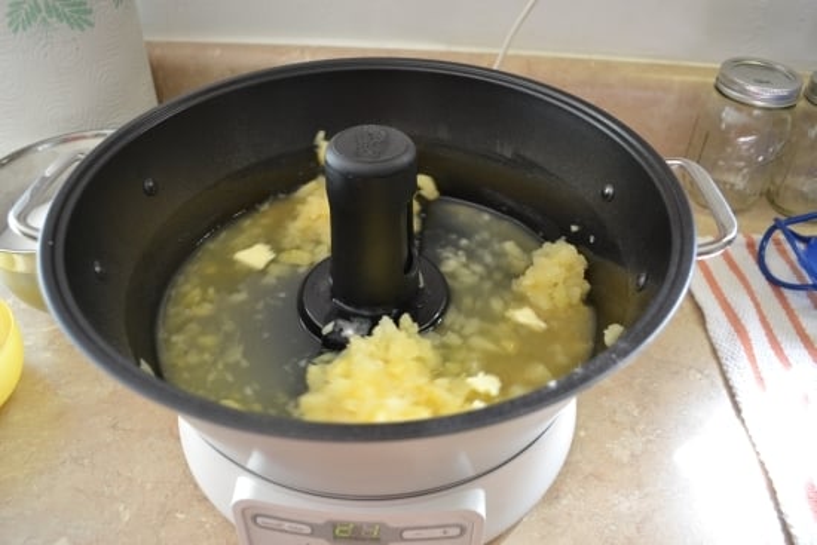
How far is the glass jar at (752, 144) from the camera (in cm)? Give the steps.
Edge pixels: (793, 71), (734, 212)
Physical size ≈ 20.4 cm
Size in the image = √((793 − 734)² + (212 − 71)²) = 153 px
Focal length ≈ 710 px
Distance = focal length × physical size ÷ size in the image = 710 × 20.4 ÷ 153 = 94.7 cm
